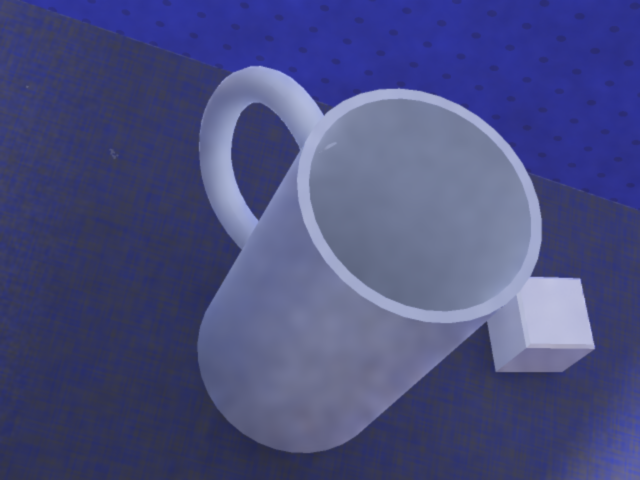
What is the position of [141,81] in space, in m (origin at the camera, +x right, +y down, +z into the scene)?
(-0.063, -0.056, 0.420)

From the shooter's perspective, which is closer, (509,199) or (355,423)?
(509,199)

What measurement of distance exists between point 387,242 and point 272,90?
2.93 inches

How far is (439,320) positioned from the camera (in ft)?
0.931

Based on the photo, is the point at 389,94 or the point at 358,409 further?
the point at 358,409

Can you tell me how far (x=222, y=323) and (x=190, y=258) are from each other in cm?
4.9

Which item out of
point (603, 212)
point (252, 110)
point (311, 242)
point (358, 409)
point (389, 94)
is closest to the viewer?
point (311, 242)

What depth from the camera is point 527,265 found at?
0.979 ft

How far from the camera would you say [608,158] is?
1017 mm

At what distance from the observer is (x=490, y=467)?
0.396m

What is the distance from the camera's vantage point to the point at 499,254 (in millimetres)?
320

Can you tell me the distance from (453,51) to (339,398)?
637 mm

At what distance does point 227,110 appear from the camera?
13.46 inches

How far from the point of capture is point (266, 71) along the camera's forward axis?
1.061ft

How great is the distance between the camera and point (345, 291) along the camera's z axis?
0.928 feet

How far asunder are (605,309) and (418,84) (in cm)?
55.8

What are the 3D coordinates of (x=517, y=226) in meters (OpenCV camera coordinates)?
(0.052, -0.004, 0.312)
